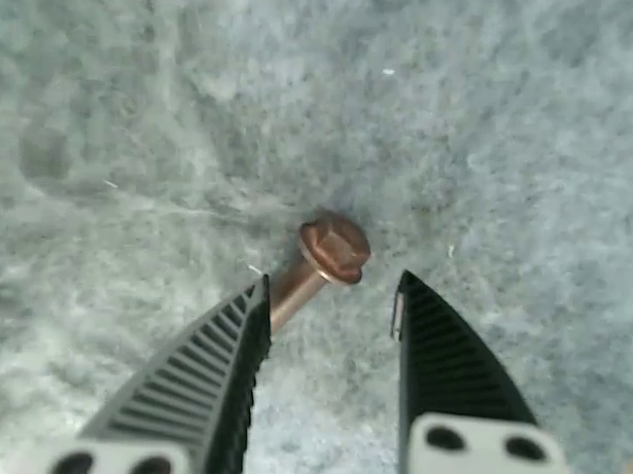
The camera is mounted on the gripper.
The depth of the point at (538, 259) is 129 millimetres.
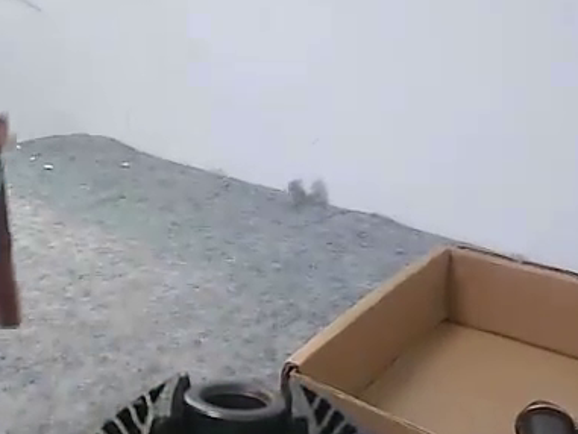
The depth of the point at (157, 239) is 460 millimetres.
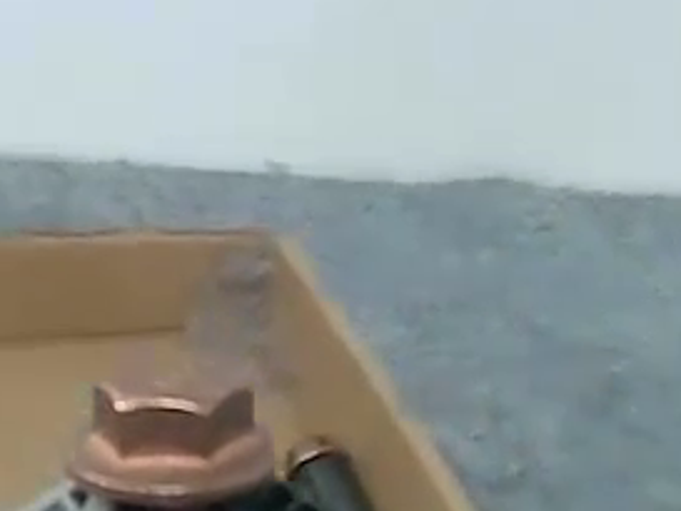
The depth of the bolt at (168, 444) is 117 millimetres.
